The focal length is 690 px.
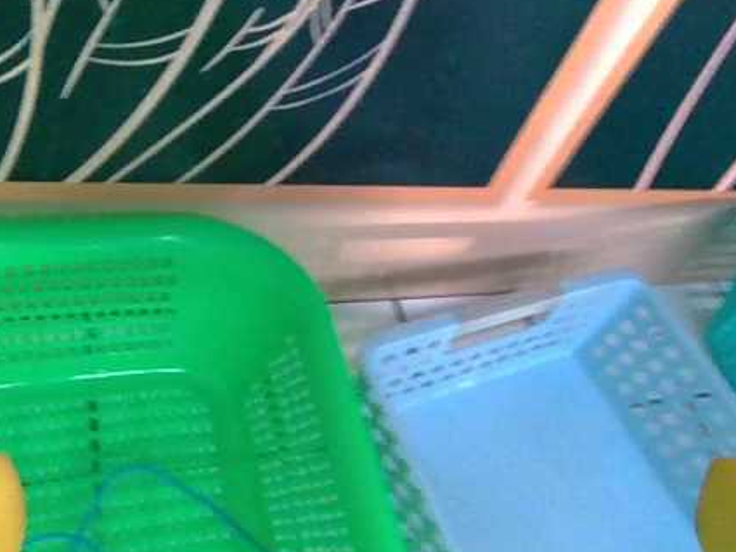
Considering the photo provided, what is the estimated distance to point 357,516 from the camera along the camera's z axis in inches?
11.26

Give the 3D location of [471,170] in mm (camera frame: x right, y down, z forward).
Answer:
(59, -60, 388)

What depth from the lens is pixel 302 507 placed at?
1.051 ft

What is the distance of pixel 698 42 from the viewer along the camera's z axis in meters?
0.35

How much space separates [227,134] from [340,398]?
0.13 meters

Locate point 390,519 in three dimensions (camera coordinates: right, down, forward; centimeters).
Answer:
(0.9, 9.9, 28.3)

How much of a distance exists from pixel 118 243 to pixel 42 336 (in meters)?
0.07

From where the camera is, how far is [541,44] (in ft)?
1.06

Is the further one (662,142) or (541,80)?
(662,142)

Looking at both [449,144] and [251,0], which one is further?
[449,144]

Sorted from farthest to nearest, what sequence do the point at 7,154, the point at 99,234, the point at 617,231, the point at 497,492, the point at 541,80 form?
1. the point at 617,231
2. the point at 497,492
3. the point at 541,80
4. the point at 99,234
5. the point at 7,154

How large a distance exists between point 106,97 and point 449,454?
0.904 feet

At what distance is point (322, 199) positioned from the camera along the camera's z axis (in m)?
0.38

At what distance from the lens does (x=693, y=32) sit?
13.52 inches

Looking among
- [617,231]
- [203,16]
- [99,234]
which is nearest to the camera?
[203,16]

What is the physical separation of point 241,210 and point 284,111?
0.228ft

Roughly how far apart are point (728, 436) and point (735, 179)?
0.18 m

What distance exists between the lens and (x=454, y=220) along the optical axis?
42.3 centimetres

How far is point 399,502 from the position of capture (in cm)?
34.1

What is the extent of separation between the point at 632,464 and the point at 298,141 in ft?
0.99

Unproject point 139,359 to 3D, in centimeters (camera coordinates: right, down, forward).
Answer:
(-12.6, 4.6, 37.6)

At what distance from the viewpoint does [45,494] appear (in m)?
0.33
